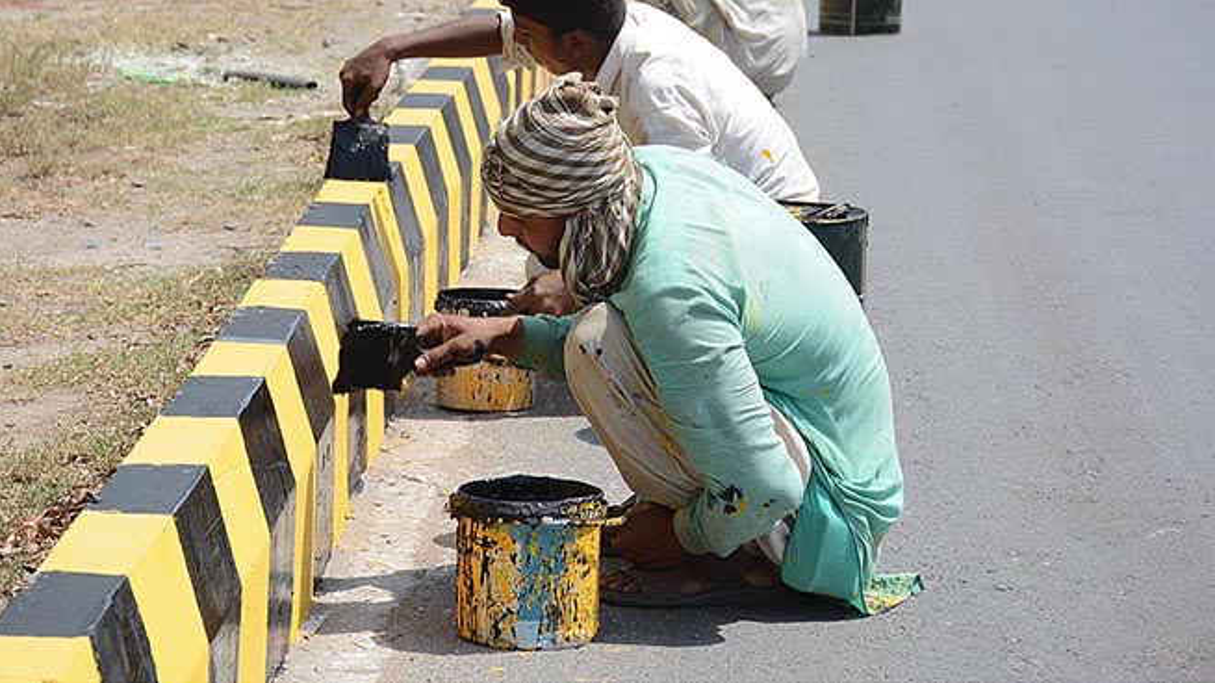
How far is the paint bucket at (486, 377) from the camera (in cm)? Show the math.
Edge pixels: (484, 286), (484, 413)
True size ≈ 35.8 cm
Size in the image = 413 - 286 = 127 px
Focal length ≈ 2020 px
Depth = focal length · true size / size in the image = 2020 · 35.8 / 127 = 569.4 cm
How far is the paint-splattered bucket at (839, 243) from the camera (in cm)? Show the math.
Edge pixels: (784, 202), (864, 298)
True size ≈ 33.6 cm
Size in the image = √((864 - 784)² + (298 - 202)²) = 125 px
Depth = focal length · true size / size in the image = 2020 · 33.6 / 125 = 543.0 cm
